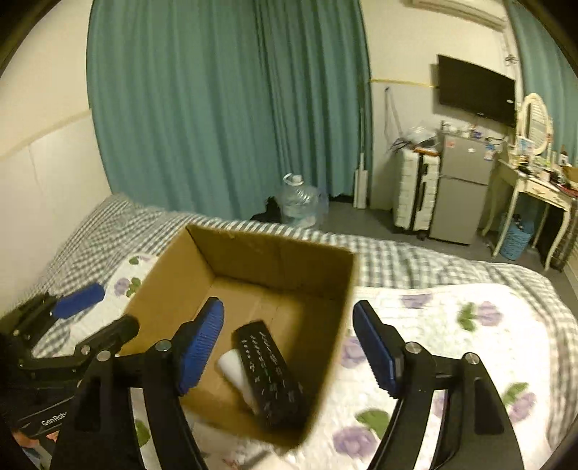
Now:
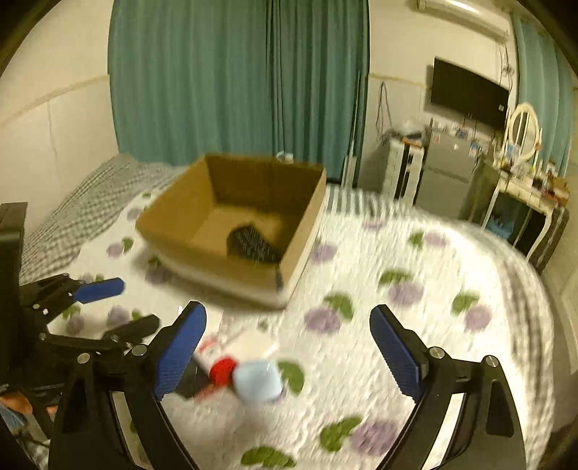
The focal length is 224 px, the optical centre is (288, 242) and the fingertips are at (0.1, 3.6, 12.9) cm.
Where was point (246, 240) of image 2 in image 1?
[255, 351]
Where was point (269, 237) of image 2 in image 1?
[284, 340]
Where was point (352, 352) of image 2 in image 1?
out of view
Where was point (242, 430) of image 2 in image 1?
out of view
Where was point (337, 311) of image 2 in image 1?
[373, 428]
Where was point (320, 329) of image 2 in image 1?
[352, 452]
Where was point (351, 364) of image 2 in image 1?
out of view
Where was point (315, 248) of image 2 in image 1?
[344, 343]
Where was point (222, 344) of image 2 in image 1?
[239, 465]
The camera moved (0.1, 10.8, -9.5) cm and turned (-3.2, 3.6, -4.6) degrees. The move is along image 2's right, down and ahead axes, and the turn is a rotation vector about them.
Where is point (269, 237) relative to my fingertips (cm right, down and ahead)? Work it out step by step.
In image 1: (284, 340)
Lens distortion: small
Corrected for the turn = (284, 340) rotated by (3.2, -3.6, 4.6) degrees = (263, 325)
Parallax in y = 325 - 237 = 88 px
Pixels from centre = 325 - 242 = 83 px
Depth = (focal length * move down - pixels from centre * move ahead) / parallax = (224 * 10.8 - 83 * (-9.5)) / 88 = (2419.2 - (-788.5)) / 88 = 3207.7 / 88 = 36.5 cm
Right of the camera = (x - centre x) * depth / focal length = (269 - 288) * 36.5 / 224 = -3.1 cm
Down from the camera = (y - centre y) * depth / focal length = (237 - 242) * 36.5 / 224 = -0.8 cm
Offset = (right, down, depth) - fingertips = (-3.1, -0.8, 36.5) - (0.1, 3.6, 12.9) = (-3.2, -4.4, 23.6) cm
Between the fingers? no
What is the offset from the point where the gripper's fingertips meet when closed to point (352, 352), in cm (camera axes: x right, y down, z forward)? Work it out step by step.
In image 1: out of view, so can't triangulate
Depth by eye ~ 23.0 cm
Right of the camera ~ 7.4 cm
Down from the camera ~ 12.8 cm
Offset = (right, down, depth) - fingertips = (7.4, 12.8, 23.0) - (0.1, 3.6, 12.9) = (7.3, 9.2, 10.1) cm
Between the fingers? no
